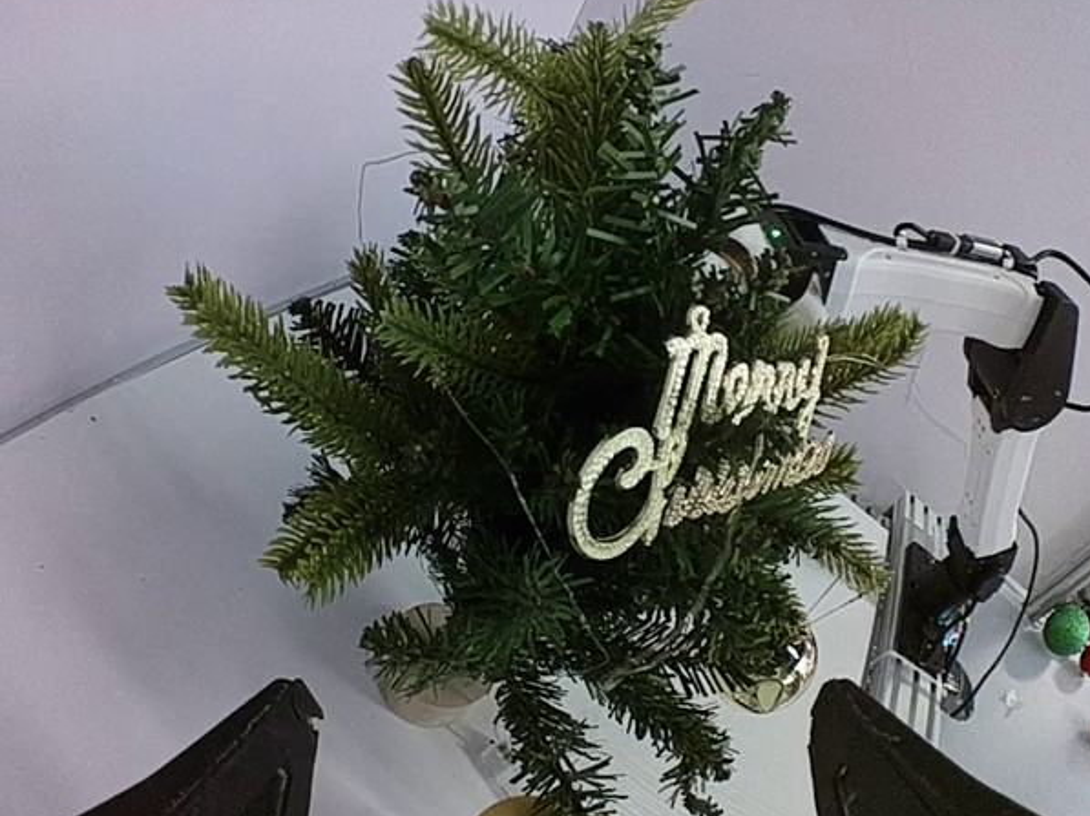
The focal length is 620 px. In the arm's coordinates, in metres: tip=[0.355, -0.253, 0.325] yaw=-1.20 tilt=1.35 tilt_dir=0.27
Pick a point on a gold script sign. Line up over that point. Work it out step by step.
Gold script sign: pixel (707, 389)
Where the gripper would land: below the image
Error right in the image: about 0.032 m
Error up in the image: about 0.085 m
Image right, in the arm's axes = (cos(yaw), sin(yaw)) = (cos(-1.20), sin(-1.20)) = (0.362, -0.932)
Image up, in the arm's axes = (-sin(yaw), cos(yaw)) = (0.932, 0.362)
Move = error right * image right + error up * image up = 0.032 * (0.362, -0.932) + 0.085 * (0.932, 0.362) = (0.091, 0.001) m
Target = tip + move = (0.355, -0.253) + (0.091, 0.001) = (0.446, -0.252) m
Length of the move = sqrt(0.091^2 + 0.001^2) = 0.091 m
Already lined up (within 0.02 m)? 0.091 >= 0.02, so no
